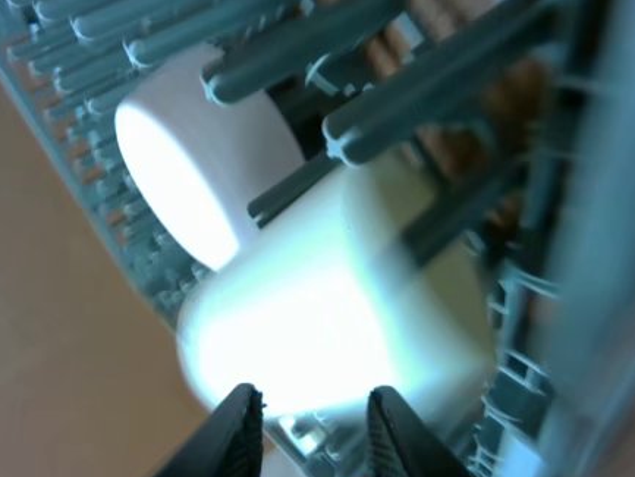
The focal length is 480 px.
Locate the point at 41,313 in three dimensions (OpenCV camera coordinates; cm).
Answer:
(-40.4, 11.0, 69.1)

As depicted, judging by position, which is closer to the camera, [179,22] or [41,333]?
[179,22]

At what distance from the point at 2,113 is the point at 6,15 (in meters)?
0.218

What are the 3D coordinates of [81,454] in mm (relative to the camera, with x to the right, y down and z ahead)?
(-475, 434, 947)

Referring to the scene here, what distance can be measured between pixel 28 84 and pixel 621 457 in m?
0.483

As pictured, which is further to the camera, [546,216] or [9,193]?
[9,193]

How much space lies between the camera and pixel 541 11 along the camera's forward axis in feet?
0.441

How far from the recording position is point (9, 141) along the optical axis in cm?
53.6

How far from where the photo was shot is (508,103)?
0.534 feet

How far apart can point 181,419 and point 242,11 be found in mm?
1141

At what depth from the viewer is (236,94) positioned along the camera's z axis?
0.139 meters

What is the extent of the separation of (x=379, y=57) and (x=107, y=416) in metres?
0.960

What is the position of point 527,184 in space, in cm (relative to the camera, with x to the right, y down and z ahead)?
(7.7, -2.0, 17.5)

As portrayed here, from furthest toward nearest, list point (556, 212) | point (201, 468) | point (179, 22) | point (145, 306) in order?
point (145, 306)
point (179, 22)
point (556, 212)
point (201, 468)

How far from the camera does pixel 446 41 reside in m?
0.125

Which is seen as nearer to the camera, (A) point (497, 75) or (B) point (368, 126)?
(B) point (368, 126)

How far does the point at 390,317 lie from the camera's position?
134mm

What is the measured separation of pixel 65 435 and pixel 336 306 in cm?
94.4

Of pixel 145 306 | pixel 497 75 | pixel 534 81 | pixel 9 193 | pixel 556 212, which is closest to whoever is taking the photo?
pixel 497 75

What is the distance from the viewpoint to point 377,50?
0.205 metres

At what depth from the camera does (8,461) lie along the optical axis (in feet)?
2.634

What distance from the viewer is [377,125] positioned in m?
0.108

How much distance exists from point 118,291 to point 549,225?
0.736 meters
